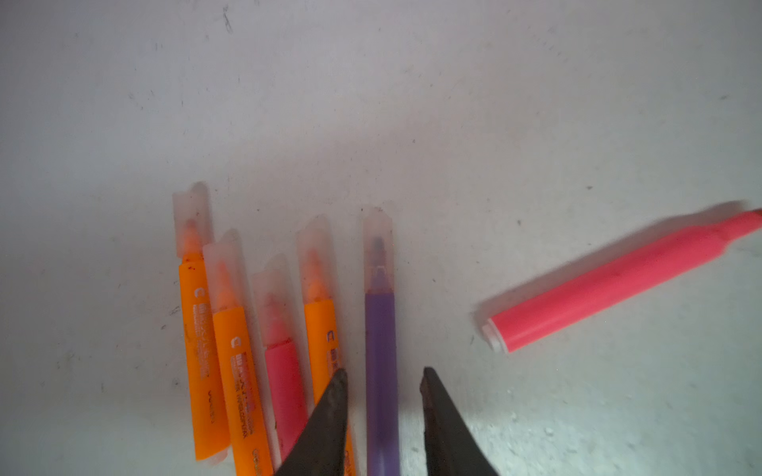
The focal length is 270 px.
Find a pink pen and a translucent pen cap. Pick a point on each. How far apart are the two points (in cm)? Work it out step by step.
Pink pen: pixel (694, 245), depth: about 10.6 cm
Translucent pen cap: pixel (377, 223), depth: about 14.5 cm
Offset in the image plane: about 12.8 cm
Depth offset = 14.5 - 10.6 = 3.9 cm
Distance = sqrt(offset in the image plane^2 + depth offset^2) = sqrt(12.8^2 + 3.9^2) = 13.4 cm
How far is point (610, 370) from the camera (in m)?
0.116
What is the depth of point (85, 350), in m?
0.168
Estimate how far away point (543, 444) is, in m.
0.118
